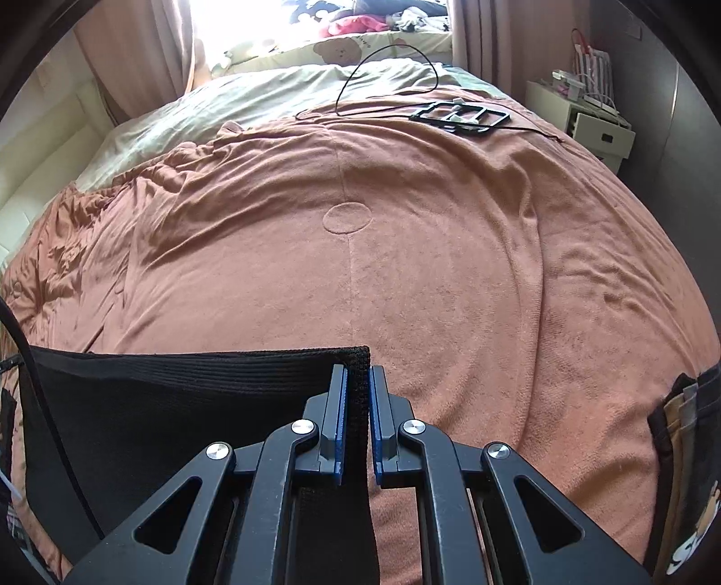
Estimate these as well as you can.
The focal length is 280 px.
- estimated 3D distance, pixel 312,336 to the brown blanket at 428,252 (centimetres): 13.2
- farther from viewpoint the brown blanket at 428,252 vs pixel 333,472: brown blanket at 428,252
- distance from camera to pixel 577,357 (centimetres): 20.3
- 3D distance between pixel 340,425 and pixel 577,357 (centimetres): 23.5
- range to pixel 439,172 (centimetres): 31.0
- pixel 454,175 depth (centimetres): 30.9
